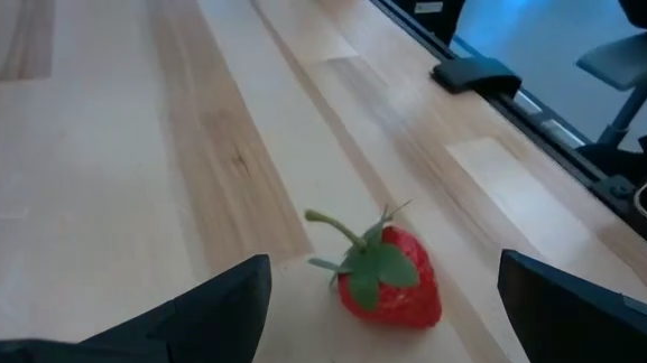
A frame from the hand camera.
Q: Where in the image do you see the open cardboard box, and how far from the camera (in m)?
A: Not in view
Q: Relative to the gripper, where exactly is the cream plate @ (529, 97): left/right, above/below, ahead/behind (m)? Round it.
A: Not in view
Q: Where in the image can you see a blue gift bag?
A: Not found
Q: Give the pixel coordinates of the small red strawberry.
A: (396, 297)
